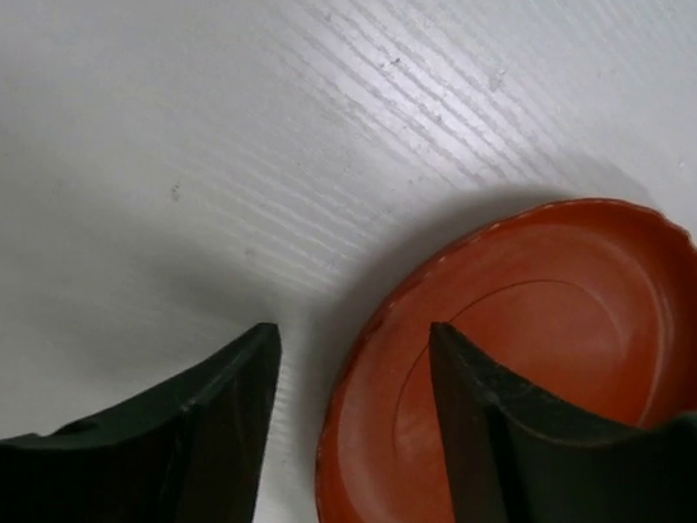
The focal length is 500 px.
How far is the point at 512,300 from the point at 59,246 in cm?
14.0

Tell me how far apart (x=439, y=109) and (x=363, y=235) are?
0.044m

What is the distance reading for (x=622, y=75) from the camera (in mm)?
163

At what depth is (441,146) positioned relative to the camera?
15.1cm

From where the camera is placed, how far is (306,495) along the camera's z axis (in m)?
0.174

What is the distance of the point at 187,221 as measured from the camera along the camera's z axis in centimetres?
13.6

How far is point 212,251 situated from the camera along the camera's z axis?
140 millimetres

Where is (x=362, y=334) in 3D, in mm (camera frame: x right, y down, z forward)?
(4, 23, 156)

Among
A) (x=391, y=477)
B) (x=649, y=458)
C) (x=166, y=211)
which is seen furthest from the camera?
(x=391, y=477)

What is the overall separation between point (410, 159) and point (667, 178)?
4.20 inches

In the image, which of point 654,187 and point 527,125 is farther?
point 654,187

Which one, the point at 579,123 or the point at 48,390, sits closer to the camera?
the point at 48,390

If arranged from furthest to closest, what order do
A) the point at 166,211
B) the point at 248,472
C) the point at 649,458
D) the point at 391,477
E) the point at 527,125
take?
1. the point at 391,477
2. the point at 527,125
3. the point at 166,211
4. the point at 248,472
5. the point at 649,458

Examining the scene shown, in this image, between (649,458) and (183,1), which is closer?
(649,458)

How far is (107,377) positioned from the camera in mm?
141

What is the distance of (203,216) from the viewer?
0.449 ft

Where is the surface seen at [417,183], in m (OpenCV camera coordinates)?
(0.021, -0.024, 0.152)

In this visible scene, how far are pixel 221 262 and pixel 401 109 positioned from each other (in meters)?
0.068

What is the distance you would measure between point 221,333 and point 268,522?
2.97 inches

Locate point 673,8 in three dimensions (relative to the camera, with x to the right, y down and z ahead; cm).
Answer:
(10.8, -8.4, 16.2)

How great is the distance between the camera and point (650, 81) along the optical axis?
168mm

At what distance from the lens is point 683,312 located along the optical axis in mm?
194
